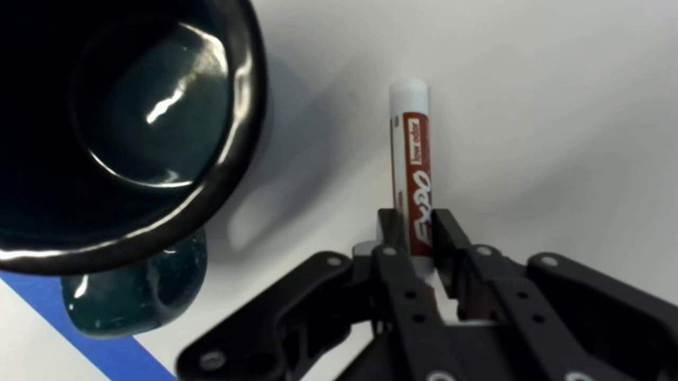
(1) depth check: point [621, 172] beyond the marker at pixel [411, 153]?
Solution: yes
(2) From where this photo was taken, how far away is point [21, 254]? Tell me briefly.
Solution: The depth is 94 millimeters.
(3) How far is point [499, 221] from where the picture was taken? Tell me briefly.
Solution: 204 millimeters or so.
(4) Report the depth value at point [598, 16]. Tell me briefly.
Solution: Somewhere near 198 millimeters.
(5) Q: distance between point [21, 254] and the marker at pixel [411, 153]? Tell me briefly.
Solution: It's about 137 millimeters.
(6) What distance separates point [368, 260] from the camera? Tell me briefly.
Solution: Point [368, 260] sits about 133 millimeters away.
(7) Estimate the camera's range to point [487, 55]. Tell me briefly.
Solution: Maybe 194 millimeters.
